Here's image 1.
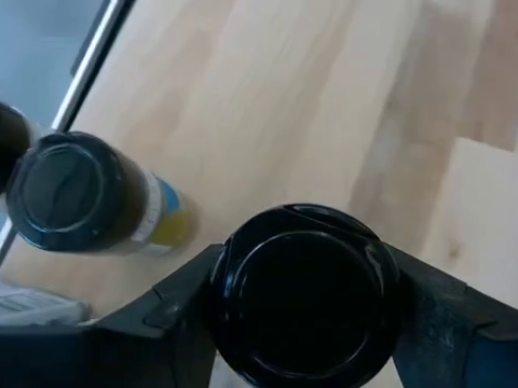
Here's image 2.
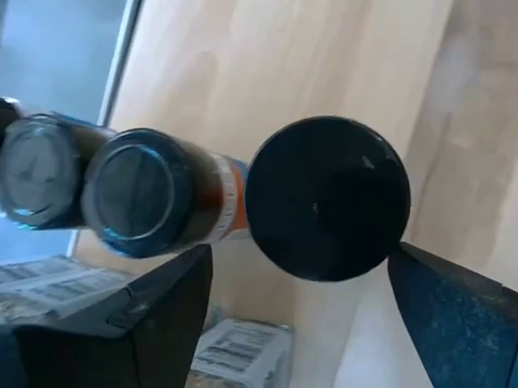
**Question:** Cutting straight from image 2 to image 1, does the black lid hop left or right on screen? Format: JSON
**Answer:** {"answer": "left"}

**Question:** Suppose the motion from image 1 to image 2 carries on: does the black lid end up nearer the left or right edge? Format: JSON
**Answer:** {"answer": "right"}

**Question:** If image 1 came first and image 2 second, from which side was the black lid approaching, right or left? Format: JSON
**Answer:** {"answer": "left"}

